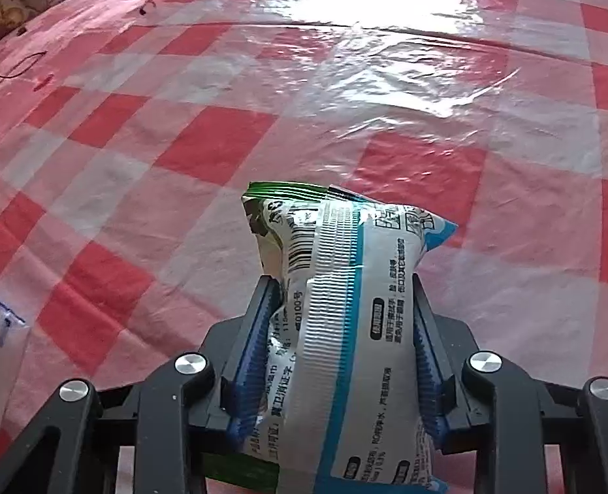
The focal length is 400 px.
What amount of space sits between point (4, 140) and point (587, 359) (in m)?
0.450

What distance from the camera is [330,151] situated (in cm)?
19.3

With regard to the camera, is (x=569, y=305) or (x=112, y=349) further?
(x=112, y=349)

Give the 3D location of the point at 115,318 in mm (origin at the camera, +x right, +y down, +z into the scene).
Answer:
(-84, 34, 164)

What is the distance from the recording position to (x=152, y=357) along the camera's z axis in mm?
149

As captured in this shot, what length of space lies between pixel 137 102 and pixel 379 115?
0.182 meters

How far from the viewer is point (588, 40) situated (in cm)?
20.5

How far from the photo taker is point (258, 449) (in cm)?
9.2

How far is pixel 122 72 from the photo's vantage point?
308 mm

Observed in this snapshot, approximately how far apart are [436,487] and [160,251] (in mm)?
148

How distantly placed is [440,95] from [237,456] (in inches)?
7.71

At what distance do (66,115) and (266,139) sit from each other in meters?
0.207

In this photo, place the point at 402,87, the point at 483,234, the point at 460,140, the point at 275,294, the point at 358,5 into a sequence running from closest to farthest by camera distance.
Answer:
1. the point at 275,294
2. the point at 483,234
3. the point at 460,140
4. the point at 402,87
5. the point at 358,5

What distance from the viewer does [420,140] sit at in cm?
18.3

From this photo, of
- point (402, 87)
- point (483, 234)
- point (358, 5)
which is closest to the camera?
point (483, 234)

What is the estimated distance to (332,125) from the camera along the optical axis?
0.667 feet

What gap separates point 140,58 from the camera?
31.5cm

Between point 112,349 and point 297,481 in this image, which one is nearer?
point 297,481

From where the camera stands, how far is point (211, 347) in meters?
0.097

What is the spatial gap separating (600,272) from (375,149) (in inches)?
4.60

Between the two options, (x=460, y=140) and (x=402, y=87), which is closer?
(x=460, y=140)

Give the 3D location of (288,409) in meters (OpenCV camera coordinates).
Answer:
(-0.004, 0.038, 0.090)

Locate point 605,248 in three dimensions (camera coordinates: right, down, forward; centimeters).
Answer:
(11.9, 0.5, 12.8)
